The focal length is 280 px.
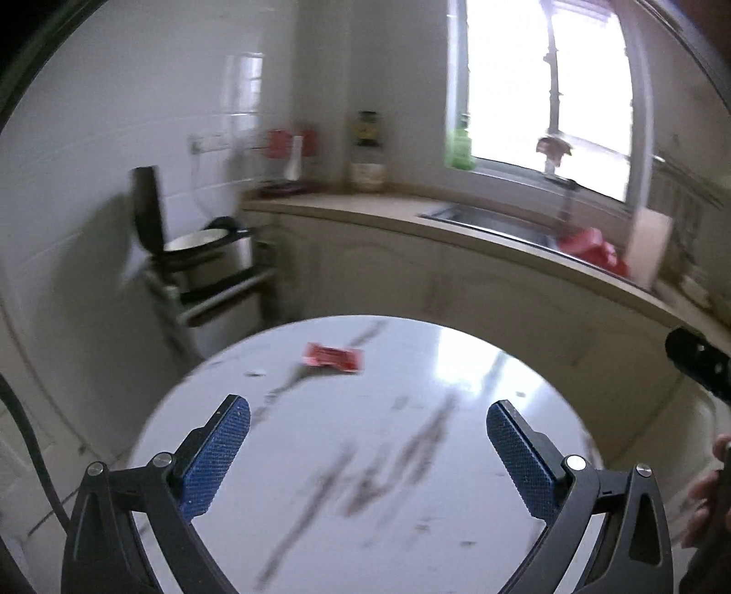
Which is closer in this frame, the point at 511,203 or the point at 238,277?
the point at 238,277

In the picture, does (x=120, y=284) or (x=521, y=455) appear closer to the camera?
(x=521, y=455)

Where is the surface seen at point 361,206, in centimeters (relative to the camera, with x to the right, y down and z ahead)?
(-1.5, -38.4, 100.8)

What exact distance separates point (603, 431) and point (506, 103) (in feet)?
4.818

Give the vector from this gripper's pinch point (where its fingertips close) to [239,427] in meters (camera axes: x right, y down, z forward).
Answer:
(-0.049, 0.010, -0.029)

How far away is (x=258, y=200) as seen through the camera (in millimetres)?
1163

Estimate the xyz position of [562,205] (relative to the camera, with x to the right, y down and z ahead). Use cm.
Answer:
(87.2, -48.1, 102.4)

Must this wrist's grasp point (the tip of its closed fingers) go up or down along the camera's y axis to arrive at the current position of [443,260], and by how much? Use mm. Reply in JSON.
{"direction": "up", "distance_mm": 196}

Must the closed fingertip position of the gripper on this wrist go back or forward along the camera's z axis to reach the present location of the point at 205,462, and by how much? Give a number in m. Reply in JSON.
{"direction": "back", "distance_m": 0.057}

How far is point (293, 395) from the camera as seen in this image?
0.359 m

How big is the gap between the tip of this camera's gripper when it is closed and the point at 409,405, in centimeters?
24.3

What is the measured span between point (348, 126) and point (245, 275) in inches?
35.18

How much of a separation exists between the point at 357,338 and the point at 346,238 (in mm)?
629

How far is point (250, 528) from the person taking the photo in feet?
0.669

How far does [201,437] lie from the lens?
79 millimetres

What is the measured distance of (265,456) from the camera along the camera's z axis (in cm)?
27.9

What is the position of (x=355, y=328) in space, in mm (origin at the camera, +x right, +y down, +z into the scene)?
(-17, 25, 491)

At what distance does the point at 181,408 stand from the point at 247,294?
743 mm

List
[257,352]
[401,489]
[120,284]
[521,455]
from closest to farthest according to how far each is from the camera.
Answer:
[521,455] → [401,489] → [257,352] → [120,284]

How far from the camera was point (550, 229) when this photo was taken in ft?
3.533

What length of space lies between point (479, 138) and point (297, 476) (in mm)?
1491

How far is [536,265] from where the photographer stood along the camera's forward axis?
712 mm

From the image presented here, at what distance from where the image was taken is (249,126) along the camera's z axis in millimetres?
1024

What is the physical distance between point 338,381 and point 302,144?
118.1 centimetres

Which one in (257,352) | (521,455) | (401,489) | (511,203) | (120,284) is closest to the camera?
(521,455)

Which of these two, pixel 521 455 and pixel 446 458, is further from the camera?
pixel 446 458

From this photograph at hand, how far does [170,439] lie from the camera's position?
0.273m
